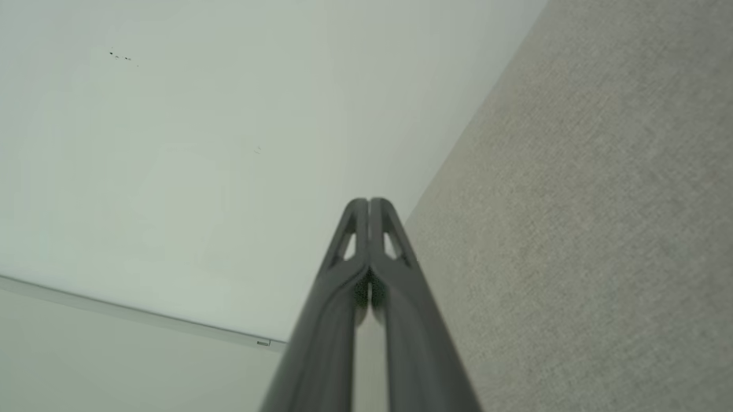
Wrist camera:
Depth of the point at <661, 271> from the viewer? Answer: Roughly 6.7 inches.
For this image, determine the depth of the point at <359, 104>. Answer: Roughly 25.5 inches.
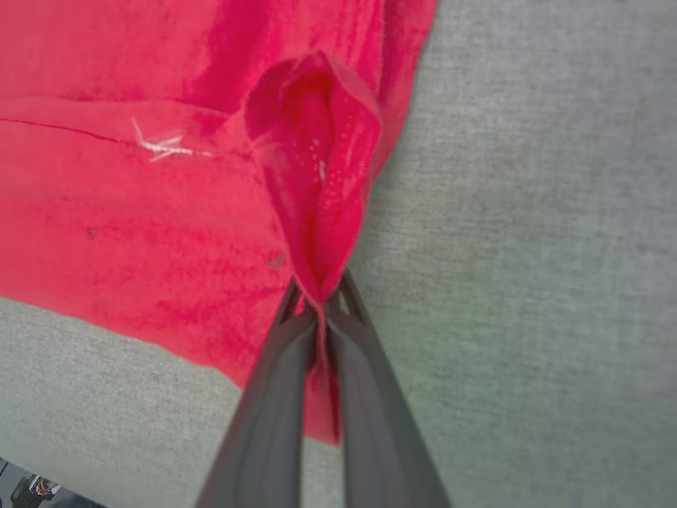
Depth of the point at <157, 118> from the viewer? Answer: Roughly 4.6 inches.
For this image, determine the depth of the point at <448, 365>. Answer: Roughly 4.3 inches.
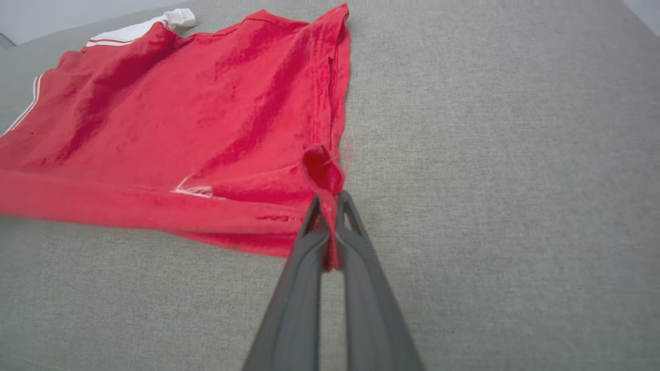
Depth of the point at <199, 93> from the viewer? Answer: Roughly 9.6 inches.
For this image, determine the depth of the point at <602, 180>. Answer: Roughly 6.5 inches.
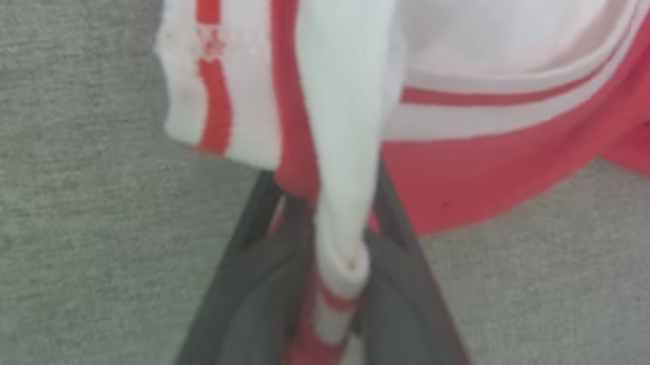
Depth of the point at <40, 108> from the viewer? Answer: Roughly 5.1 inches.
For this image, determine the depth of the point at <218, 201>. Answer: Roughly 5.5 inches.
